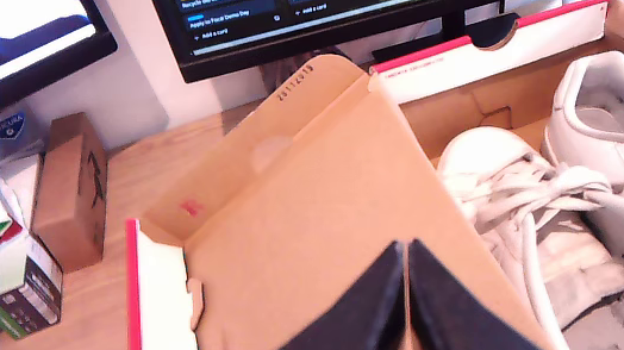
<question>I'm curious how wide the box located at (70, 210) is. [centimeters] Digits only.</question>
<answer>5.8</answer>
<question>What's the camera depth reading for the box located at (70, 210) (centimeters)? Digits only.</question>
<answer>41.9</answer>
